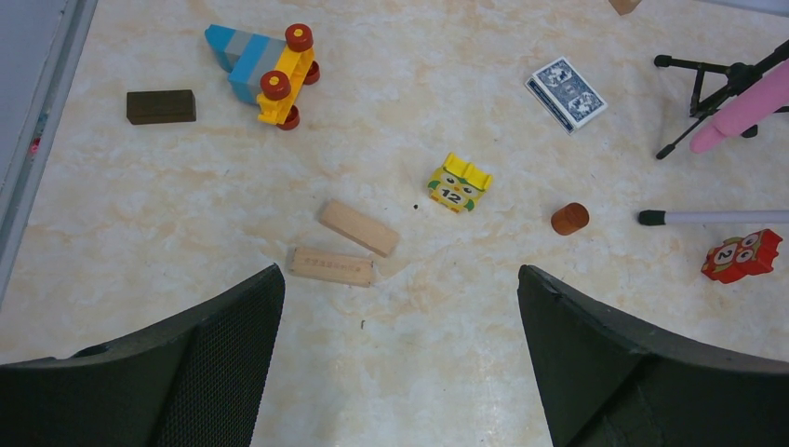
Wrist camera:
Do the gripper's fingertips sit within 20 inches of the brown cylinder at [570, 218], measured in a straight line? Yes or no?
yes

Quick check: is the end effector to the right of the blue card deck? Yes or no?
no

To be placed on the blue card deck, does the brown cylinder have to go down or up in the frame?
up

